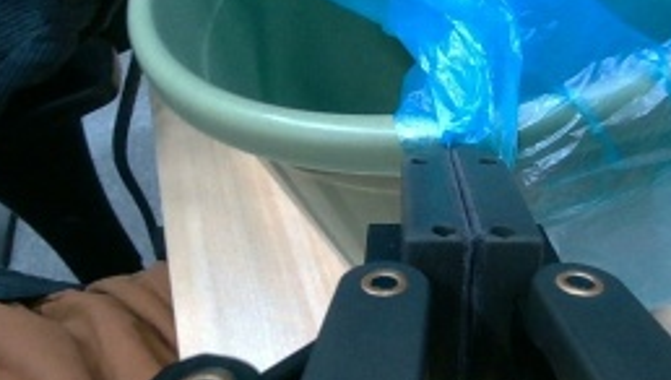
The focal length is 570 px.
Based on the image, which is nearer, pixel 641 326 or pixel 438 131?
pixel 641 326

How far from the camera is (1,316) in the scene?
37.4cm

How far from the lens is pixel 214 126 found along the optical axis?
5.90 inches

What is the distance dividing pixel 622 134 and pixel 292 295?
0.783 feet

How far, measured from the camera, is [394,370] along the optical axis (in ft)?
0.19

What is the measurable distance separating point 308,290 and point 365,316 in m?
0.27

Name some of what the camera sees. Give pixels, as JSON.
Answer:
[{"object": "blue bag", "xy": [622, 24]}]

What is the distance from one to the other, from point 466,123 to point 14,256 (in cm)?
161.3

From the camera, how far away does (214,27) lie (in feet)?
0.78

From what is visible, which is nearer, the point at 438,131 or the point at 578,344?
the point at 578,344

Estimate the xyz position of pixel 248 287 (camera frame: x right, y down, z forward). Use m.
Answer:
(-0.051, 0.058, 0.347)

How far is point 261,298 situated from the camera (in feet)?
1.11

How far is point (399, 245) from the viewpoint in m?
0.10

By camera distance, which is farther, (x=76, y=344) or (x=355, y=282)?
(x=76, y=344)

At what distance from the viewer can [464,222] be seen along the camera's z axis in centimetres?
7.9

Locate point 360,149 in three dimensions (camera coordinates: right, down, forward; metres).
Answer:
(0.006, -0.009, 0.125)

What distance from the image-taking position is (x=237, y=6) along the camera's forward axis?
0.25 metres
